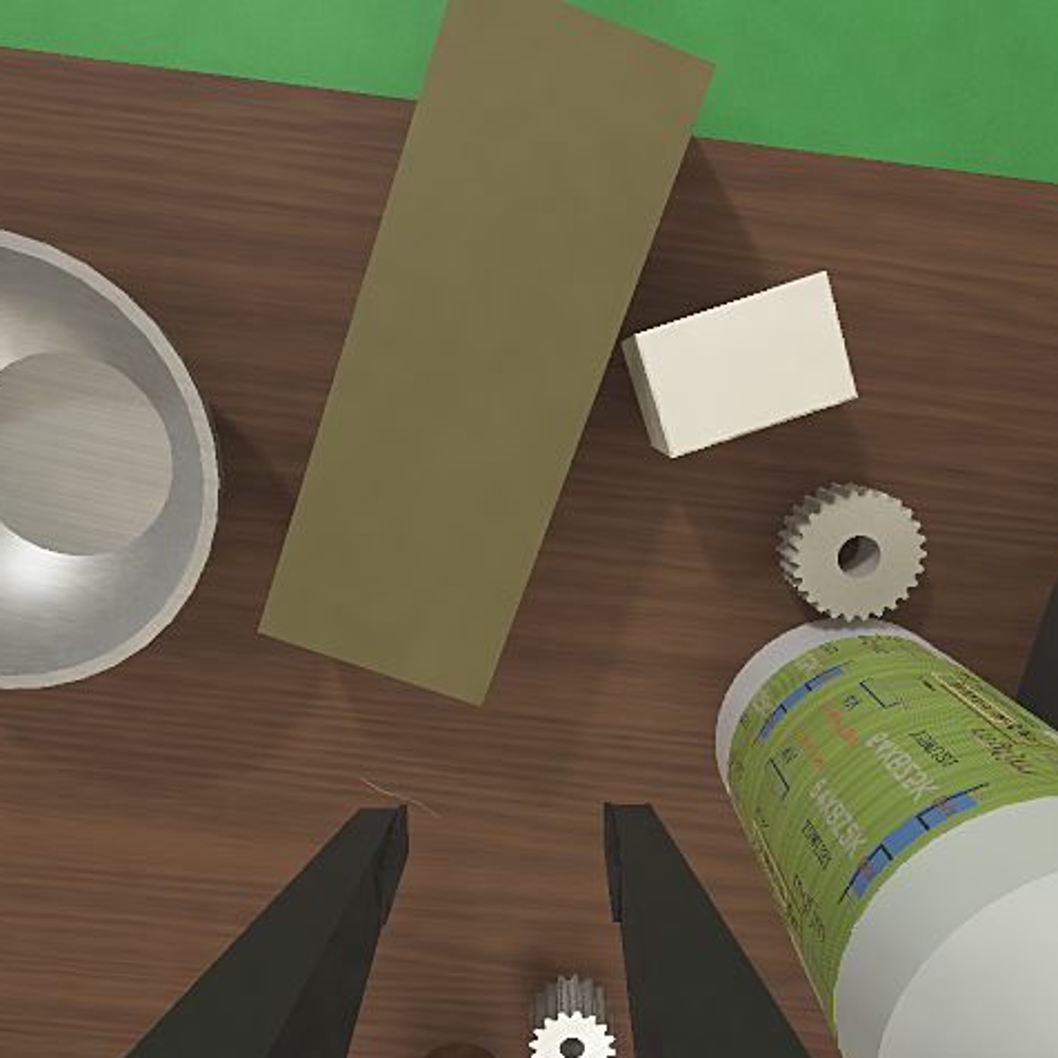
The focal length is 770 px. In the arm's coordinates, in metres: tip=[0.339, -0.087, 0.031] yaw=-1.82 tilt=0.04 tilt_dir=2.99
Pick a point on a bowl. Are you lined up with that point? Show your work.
Bowl: pixel (14, 461)
Spot straight below the gripper: (516, 717)
Error right in the picture ≈ -0.119 m
Error up in the picture ≈ 0.070 m
Picture right, in the arm's axes = (cos(yaw), sin(yaw)) = (cos(-1.82), sin(-1.82)) = (-0.247, -0.969)
Picture up, in the arm's axes = (-sin(yaw), cos(yaw)) = (0.969, -0.247)
Move = error right × picture right + error up × picture up = -0.119 × (-0.247, -0.969) + 0.070 × (0.969, -0.247) = (0.097, 0.098) m
New position = tip + move = (0.339, -0.087) + (0.097, 0.098) = (0.436, 0.011) m
Length of the move = √(0.097² + 0.098²) = 0.138 m
Lined up (within 0.02 m)? 0.138 ≥ 0.02, so no
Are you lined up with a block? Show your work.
Block: pixel (481, 336)
Spot straight below the gripper: (516, 717)
Error right in the picture ≈ -0.004 m
Error up in the picture ≈ 0.096 m
Picture right, in the arm's axes = (cos(yaw), sin(yaw)) = (cos(-1.82), sin(-1.82)) = (-0.247, -0.969)
Picture up, in the arm's axes = (-sin(yaw), cos(yaw)) = (0.969, -0.247)
Move = error right × picture right + error up × picture up = -0.004 × (-0.247, -0.969) + 0.096 × (0.969, -0.247) = (0.094, -0.020) m
New position = tip + move = (0.339, -0.087) + (0.094, -0.020) = (0.433, -0.107) m
Length of the move = √(0.094² + (-0.020)²) = 0.096 m
Lined up (within 0.02 m)? 0.096 ≥ 0.02, so no
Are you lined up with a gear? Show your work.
Gear: pixel (572, 1025)
Spot straight below the gripper: (516, 717)
Error right in the picture ≈ 0.013 m
Error up in the picture ≈ -0.083 m
Picture right, in the arm's axes = (cos(yaw), sin(yaw)) = (cos(-1.82), sin(-1.82)) = (-0.247, -0.969)
Picture up, in the arm's axes = (-sin(yaw), cos(yaw)) = (0.969, -0.247)
Move = error right × picture right + error up × picture up = 0.013 × (-0.247, -0.969) + (-0.083) × (0.969, -0.247) = (-0.084, 0.008) m
New position = tip + move = (0.339, -0.087) + (-0.084, 0.008) = (0.255, -0.079) m
Length of the move = √((-0.084)² + 0.008²) = 0.084 m
Lined up (within 0.02 m)? 0.084 ≥ 0.02, so no
